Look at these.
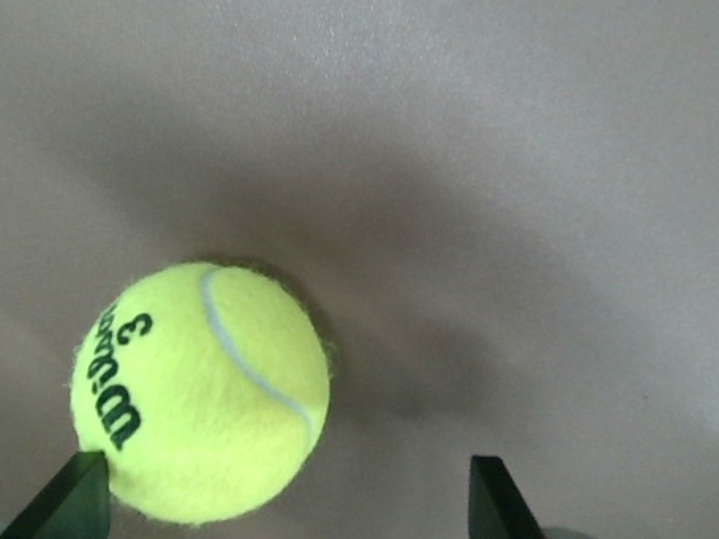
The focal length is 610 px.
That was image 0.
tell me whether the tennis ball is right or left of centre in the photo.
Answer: left
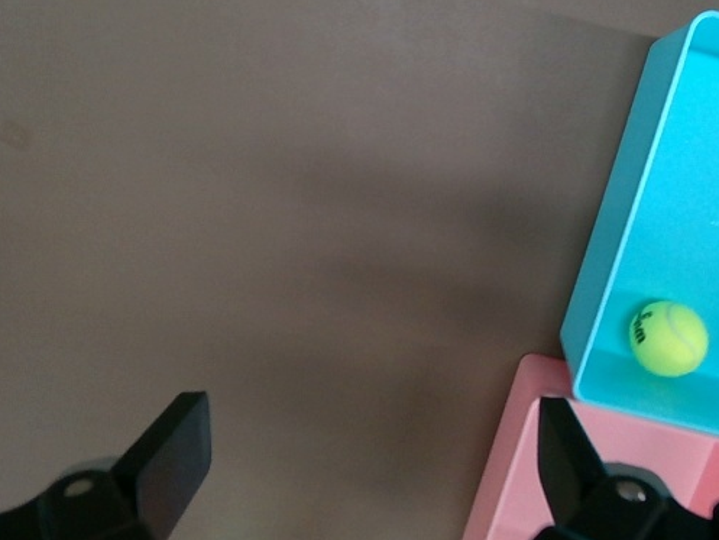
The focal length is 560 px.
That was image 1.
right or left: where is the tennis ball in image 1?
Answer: right
